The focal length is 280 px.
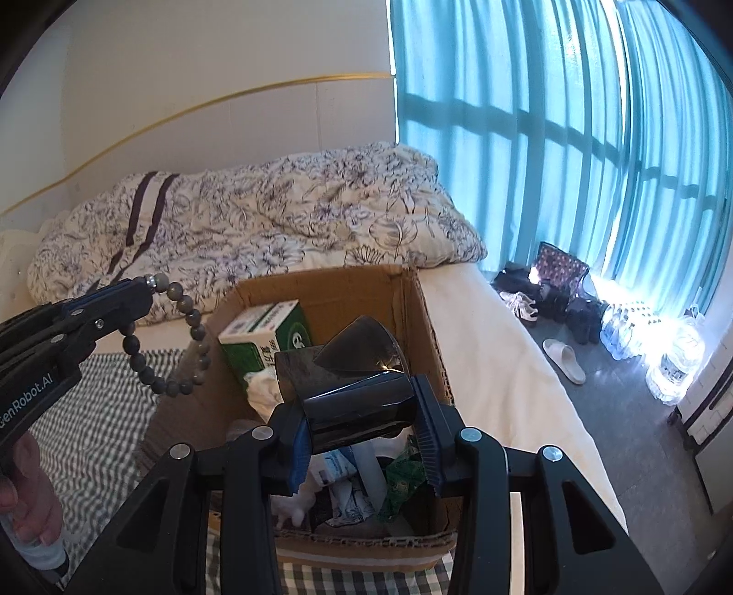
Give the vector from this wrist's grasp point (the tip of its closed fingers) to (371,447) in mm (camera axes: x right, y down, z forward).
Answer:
(4, 99, 121)

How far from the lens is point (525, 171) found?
1247mm

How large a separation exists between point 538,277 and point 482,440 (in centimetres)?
183.7

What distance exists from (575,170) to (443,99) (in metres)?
0.930

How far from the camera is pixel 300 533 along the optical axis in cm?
10.5

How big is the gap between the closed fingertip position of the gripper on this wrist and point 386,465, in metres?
0.155

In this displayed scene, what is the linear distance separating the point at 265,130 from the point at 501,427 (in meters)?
1.308

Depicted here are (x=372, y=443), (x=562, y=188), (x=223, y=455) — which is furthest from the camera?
(x=562, y=188)

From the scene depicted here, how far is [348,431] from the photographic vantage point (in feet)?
0.323

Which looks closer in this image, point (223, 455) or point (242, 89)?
point (223, 455)

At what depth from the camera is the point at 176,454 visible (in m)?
0.062

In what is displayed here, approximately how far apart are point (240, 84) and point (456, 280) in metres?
1.220

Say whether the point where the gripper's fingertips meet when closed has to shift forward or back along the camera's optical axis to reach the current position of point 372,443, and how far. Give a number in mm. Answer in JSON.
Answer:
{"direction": "forward", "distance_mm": 125}

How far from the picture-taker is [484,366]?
37.6cm

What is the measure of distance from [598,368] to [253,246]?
154.6 centimetres

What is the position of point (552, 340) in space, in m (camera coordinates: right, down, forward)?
(0.926, 0.164, 1.185)

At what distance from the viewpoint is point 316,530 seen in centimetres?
19.0

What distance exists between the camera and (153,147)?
3.058ft

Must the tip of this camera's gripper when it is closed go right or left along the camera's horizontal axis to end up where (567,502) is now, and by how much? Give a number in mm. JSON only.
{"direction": "right", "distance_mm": 53}

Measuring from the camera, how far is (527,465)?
6.5cm

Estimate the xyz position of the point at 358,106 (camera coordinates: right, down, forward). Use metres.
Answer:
(-0.033, -0.855, 0.987)

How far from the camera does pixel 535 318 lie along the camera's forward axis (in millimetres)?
1311

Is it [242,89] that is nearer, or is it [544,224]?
[242,89]

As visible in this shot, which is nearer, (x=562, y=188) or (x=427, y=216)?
(x=427, y=216)

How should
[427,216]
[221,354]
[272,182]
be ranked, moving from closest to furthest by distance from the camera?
[221,354] < [427,216] < [272,182]

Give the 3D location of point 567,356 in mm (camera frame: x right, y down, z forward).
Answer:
(956, 234, 1081)

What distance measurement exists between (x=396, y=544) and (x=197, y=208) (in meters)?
1.029
